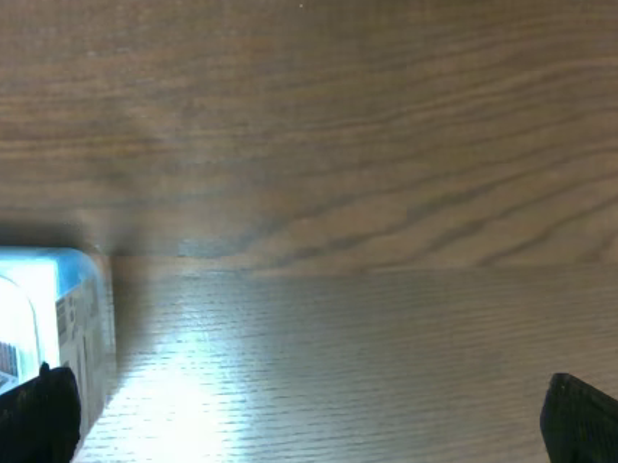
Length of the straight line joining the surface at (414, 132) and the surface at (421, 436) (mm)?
197mm

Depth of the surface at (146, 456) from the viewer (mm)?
304mm

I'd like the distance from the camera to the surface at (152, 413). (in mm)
299mm

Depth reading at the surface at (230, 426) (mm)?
302mm

